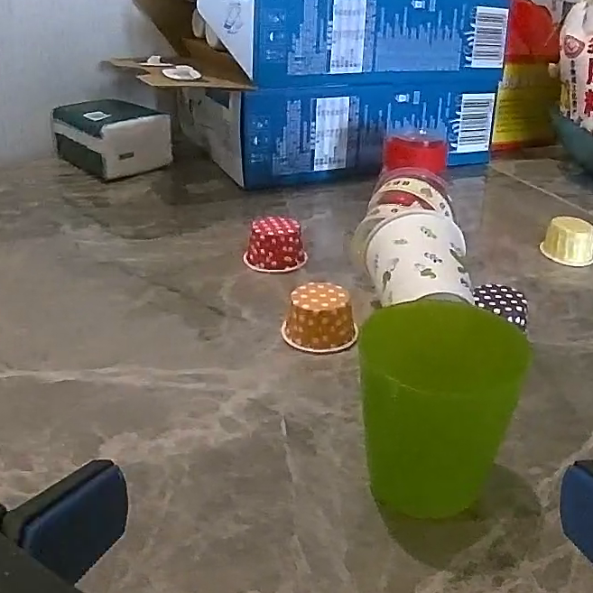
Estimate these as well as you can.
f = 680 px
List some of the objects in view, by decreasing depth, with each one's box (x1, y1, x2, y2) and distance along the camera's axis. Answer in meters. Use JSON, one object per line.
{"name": "red paper baking cup", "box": [244, 216, 307, 273], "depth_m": 0.503}
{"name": "black polka dot baking cup", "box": [474, 283, 528, 332], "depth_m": 0.418}
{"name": "white patterned paper cup", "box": [366, 212, 473, 306], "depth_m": 0.409}
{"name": "green plastic cup", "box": [359, 299, 531, 519], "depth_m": 0.297}

